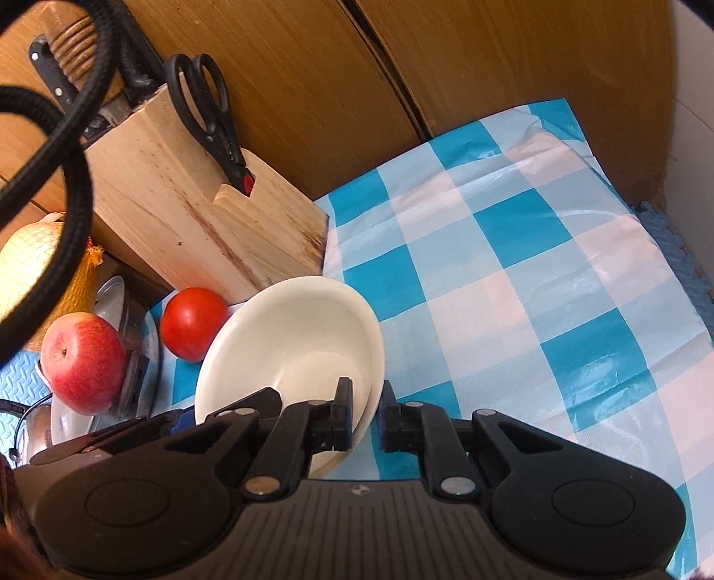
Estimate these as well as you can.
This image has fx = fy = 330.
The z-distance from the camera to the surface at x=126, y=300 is 29.7 cm.
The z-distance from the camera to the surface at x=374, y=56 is 21.1 cm.
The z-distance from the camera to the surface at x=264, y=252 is 24.6 cm.
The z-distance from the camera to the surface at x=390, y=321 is 22.2 cm.
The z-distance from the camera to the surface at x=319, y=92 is 23.3 cm.
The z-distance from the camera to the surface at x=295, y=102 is 23.7 cm.
